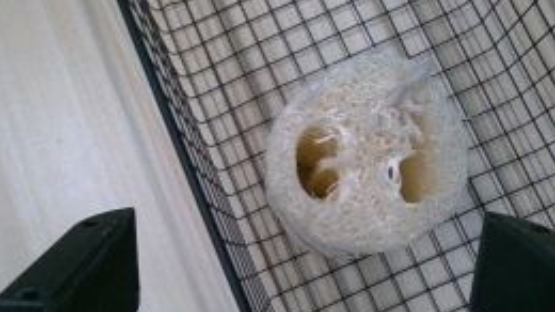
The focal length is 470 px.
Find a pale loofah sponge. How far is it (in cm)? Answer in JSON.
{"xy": [368, 142], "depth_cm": 14.5}
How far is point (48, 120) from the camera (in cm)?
24.1
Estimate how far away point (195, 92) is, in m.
0.23
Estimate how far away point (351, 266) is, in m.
0.22
